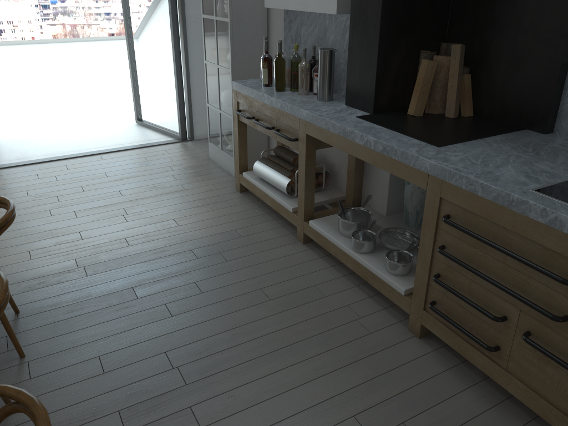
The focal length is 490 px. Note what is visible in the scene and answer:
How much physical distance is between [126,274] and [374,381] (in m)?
1.68

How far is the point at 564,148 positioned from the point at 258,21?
274 centimetres

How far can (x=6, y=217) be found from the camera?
2.24 metres

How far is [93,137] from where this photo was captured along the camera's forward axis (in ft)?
19.2

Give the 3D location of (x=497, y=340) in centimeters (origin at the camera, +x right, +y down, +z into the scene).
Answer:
(93, 62, 213)

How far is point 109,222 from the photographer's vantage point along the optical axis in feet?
12.5

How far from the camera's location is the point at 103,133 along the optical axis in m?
5.99

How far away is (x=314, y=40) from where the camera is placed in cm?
372

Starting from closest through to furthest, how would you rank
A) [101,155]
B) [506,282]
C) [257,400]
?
[506,282]
[257,400]
[101,155]

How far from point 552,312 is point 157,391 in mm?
1702

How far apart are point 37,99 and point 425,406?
24.7 feet

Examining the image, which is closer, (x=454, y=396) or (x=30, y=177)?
(x=454, y=396)

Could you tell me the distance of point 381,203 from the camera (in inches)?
135

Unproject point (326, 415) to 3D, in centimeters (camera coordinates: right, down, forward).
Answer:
(18, 94, 213)

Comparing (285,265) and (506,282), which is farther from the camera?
(285,265)

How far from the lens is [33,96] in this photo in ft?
25.8

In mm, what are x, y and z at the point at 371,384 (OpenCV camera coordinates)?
(409, 867, 2286)

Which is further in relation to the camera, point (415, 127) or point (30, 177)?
point (30, 177)

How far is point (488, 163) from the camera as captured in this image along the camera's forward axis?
2231 mm

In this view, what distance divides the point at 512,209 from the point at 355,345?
1.07m

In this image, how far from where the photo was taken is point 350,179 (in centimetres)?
356

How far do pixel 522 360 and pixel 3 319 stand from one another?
2346mm

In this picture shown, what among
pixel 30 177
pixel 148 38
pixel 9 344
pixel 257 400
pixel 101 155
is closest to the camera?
pixel 257 400
